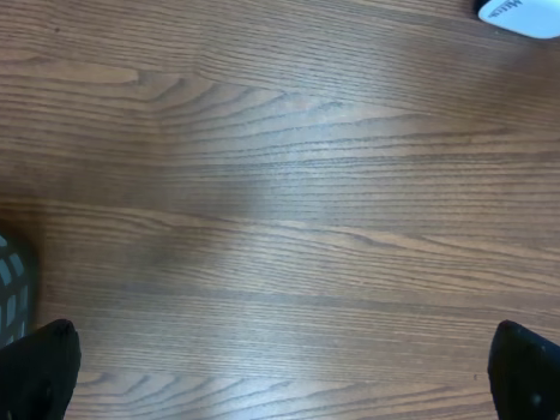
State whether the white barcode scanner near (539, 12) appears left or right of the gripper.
right
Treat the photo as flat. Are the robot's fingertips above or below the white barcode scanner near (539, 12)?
below
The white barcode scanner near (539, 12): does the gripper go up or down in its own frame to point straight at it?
up
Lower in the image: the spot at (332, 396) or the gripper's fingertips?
the spot at (332, 396)
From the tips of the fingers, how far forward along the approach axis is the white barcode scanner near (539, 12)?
roughly 31 cm
